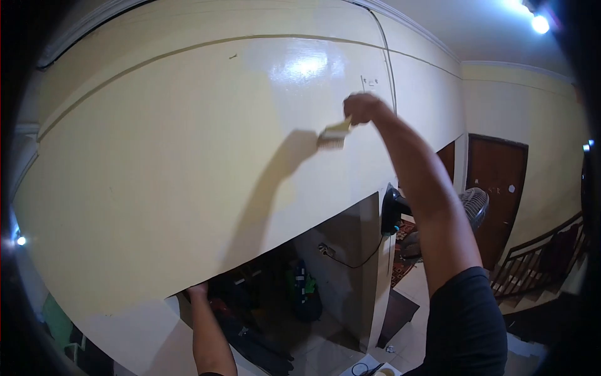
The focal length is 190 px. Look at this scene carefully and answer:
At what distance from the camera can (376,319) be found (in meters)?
1.237

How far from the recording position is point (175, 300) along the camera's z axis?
0.466 m

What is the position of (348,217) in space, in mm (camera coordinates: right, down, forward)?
(249, 140, 1013)

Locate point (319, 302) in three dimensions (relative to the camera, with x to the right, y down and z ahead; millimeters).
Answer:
(211, 1399, 2125)

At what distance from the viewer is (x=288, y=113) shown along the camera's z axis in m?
0.506

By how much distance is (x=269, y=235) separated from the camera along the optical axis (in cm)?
54.0

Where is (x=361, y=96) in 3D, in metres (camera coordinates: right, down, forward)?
(0.134, -0.216, 0.389)

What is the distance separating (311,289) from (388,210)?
1712 millimetres

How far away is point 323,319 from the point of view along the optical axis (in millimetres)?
2120

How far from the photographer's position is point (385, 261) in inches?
38.25

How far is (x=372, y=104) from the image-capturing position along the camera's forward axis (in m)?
0.353

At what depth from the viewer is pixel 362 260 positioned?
3.588 feet

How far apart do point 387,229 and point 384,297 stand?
2.278ft

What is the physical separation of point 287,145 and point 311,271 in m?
1.930

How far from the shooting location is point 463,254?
0.159m

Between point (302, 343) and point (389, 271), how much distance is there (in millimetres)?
1994
